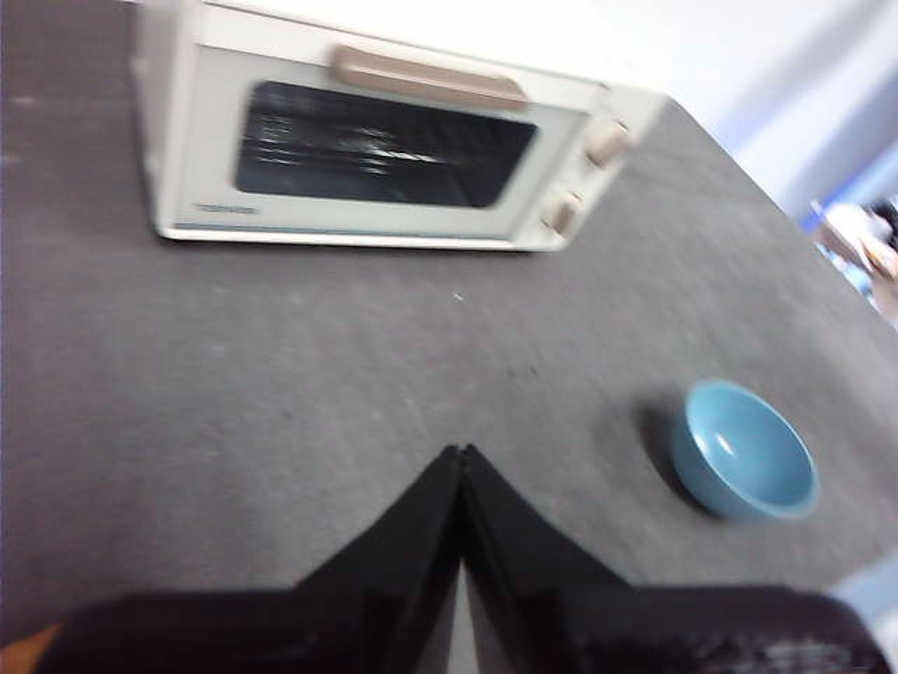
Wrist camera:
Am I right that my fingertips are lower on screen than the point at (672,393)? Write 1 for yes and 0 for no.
1
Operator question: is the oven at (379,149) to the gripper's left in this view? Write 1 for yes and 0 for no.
1
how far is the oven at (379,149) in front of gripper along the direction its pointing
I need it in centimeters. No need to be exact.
37 cm
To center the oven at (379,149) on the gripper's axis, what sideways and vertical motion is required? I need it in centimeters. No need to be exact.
left 6 cm; up 4 cm
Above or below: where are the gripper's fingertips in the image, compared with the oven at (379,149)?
below
